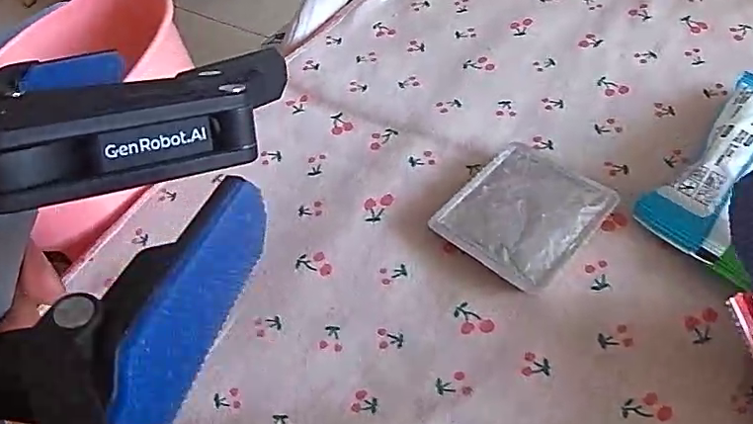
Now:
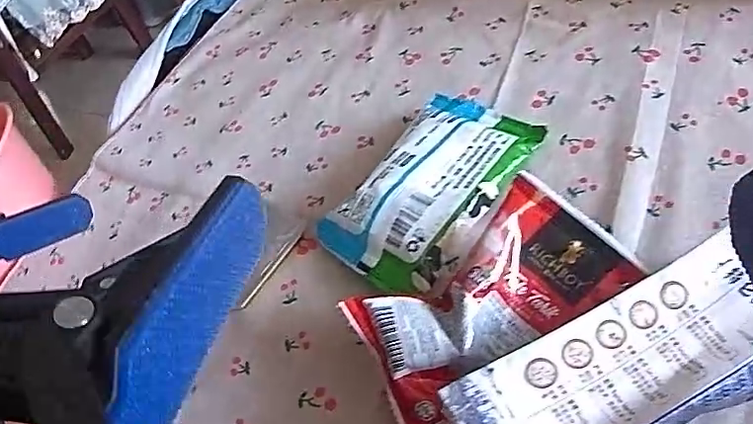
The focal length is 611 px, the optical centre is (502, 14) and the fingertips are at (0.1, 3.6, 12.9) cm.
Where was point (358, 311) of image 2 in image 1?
[744, 306]
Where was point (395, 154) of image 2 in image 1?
[733, 131]
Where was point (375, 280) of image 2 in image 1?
[721, 271]
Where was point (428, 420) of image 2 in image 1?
out of view
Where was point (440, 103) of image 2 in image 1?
out of view
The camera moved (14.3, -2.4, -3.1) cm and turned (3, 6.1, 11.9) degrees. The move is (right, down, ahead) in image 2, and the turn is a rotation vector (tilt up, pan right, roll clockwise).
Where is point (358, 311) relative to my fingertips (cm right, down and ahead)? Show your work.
In image 1: (744, 306)
Lens distortion: too large to triangulate
Depth ≈ 21.8 cm
Right of the camera ≈ -5.8 cm
Down from the camera ≈ 11.9 cm
From the fingertips = (right, down, depth) - fingertips = (-5.8, 11.9, 21.8) - (0.1, 3.6, 12.9) = (-5.9, 8.3, 8.9) cm
Is that point where the fingertips would close? no
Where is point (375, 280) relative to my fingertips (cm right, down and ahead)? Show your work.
In image 1: (721, 271)
Lens distortion: too large to triangulate
Depth ≈ 25.3 cm
Right of the camera ≈ -5.8 cm
Down from the camera ≈ 12.0 cm
From the fingertips = (right, down, depth) - fingertips = (-5.8, 12.0, 25.3) - (0.1, 3.6, 12.9) = (-5.9, 8.4, 12.4) cm
Is that point where the fingertips would close? no
